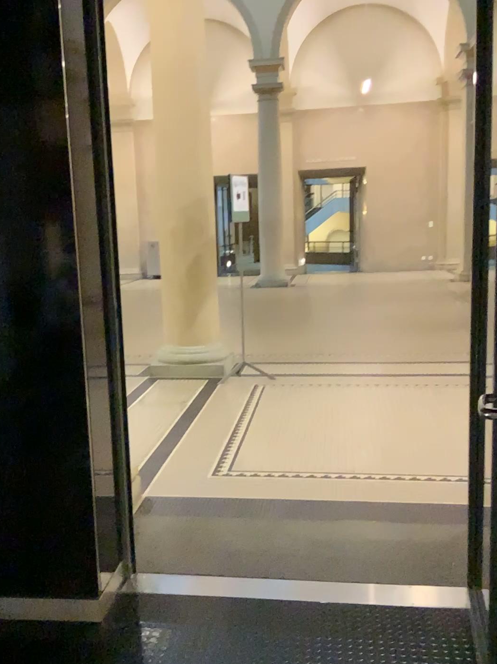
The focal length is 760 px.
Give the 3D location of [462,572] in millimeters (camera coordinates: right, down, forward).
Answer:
(843, 946, 3026)

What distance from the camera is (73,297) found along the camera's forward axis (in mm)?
2581

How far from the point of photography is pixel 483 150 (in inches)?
77.8

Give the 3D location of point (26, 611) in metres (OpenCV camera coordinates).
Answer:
(-0.81, 1.02, 2.74)

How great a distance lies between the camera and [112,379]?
9.29ft

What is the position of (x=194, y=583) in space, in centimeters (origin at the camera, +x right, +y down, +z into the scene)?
(-21, 99, 297)

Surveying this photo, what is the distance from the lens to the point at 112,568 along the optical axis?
2955 millimetres

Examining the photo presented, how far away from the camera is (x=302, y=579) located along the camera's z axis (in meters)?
2.99

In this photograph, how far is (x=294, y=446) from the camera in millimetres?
4651

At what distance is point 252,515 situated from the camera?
3.68m

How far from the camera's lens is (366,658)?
2.48m

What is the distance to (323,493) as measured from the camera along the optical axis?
3920mm
